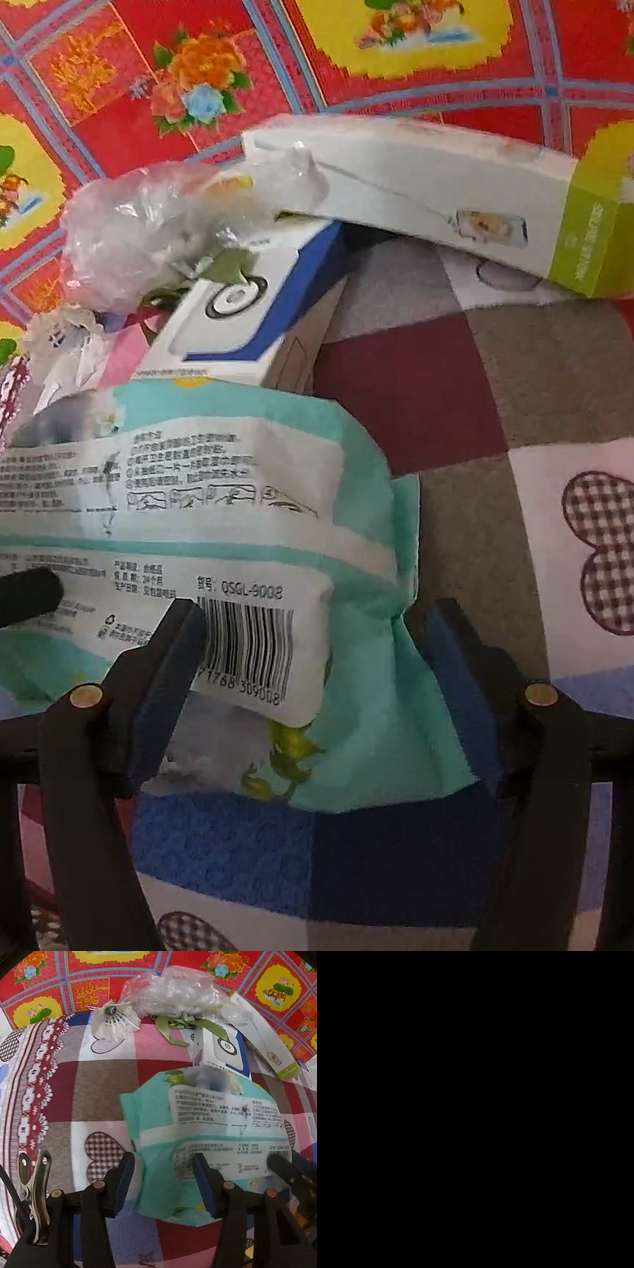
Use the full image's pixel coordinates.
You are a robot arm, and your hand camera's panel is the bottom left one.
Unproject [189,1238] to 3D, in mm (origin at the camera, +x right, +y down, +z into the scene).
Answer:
(31, 135, 111)

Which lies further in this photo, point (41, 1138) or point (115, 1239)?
point (41, 1138)

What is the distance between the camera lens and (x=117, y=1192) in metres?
0.073

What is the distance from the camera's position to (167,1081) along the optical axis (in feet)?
0.347

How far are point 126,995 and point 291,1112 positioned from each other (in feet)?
1.137

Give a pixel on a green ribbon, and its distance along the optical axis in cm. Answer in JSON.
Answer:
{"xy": [181, 1024], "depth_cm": 20.7}

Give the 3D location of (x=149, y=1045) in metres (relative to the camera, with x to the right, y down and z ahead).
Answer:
(-0.012, -0.086, 0.189)

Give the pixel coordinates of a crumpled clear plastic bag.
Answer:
(176, 992)

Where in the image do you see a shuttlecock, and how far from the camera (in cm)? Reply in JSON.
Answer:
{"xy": [114, 1022], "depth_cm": 18.0}

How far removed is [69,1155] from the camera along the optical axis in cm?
12.3

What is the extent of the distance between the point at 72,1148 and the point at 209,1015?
0.253m

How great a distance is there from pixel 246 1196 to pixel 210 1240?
0.351 feet

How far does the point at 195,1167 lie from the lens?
10.2 cm

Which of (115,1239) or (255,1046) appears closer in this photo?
(115,1239)

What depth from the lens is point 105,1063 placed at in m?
0.166

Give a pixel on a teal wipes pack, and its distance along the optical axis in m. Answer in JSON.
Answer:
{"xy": [193, 1126], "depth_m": 0.107}

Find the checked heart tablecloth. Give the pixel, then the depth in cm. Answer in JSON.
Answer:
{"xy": [105, 1092], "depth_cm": 15.4}

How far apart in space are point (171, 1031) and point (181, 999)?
0.064 metres

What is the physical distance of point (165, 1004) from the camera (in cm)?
16.5

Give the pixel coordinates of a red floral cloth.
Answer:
(71, 980)

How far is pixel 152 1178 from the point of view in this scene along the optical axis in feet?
0.298

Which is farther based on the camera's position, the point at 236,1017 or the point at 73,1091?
the point at 236,1017

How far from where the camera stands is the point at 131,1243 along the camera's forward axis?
101 mm
